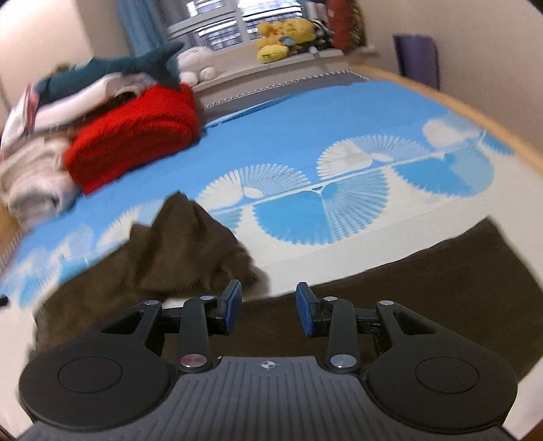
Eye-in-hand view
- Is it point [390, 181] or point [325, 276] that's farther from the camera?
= point [390, 181]
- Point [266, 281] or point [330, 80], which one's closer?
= point [266, 281]
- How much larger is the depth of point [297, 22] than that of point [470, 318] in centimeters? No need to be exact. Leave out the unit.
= 80
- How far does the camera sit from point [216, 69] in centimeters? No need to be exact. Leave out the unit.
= 120
